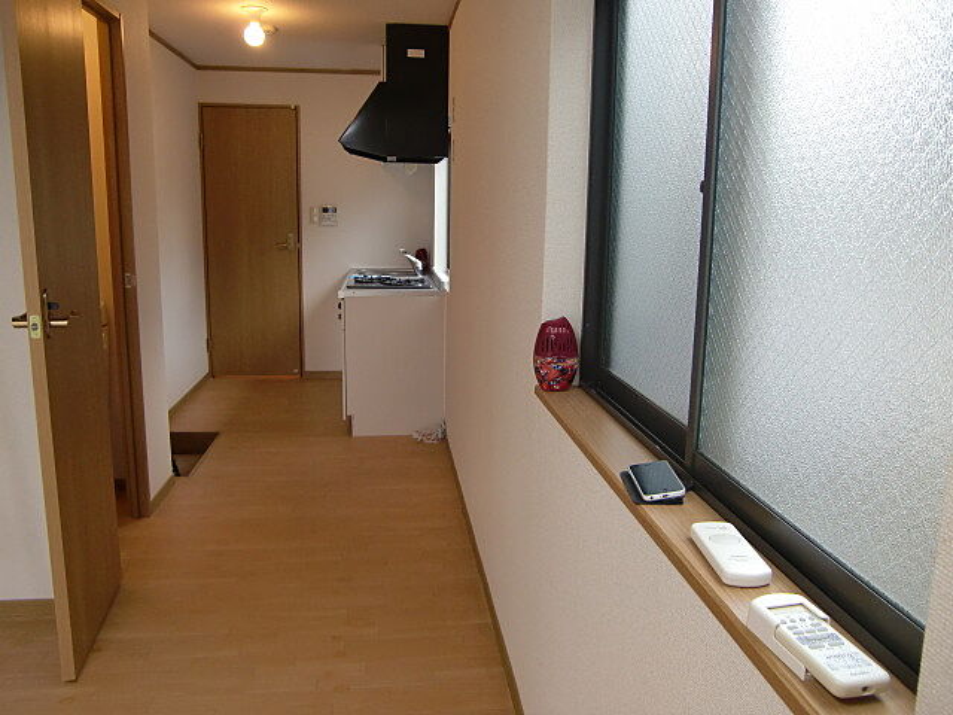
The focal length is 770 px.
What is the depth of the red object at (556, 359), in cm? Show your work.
Edge pixels: (556, 318), (556, 392)
Physical size: about 16.9 cm
Size in pixels = 392 - 318 = 74 px
Distance from the camera = focal length * physical size / size in pixels = 770 * 16.9 / 74 = 175.9 cm
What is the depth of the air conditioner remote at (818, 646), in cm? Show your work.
Edge pixels: (759, 596), (866, 697)
Physical size: about 14.2 cm
Size in pixels = sqrt((866 - 759)^2 + (697 - 596)^2) = 147 px
Distance from the camera = focal length * physical size / size in pixels = 770 * 14.2 / 147 = 74.4 cm
